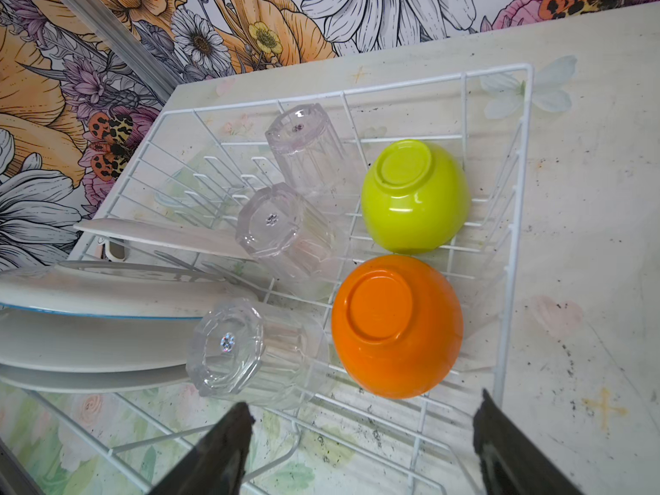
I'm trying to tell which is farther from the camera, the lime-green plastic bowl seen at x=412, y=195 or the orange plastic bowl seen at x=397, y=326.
The lime-green plastic bowl.
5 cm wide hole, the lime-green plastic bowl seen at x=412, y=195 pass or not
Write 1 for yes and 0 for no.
0
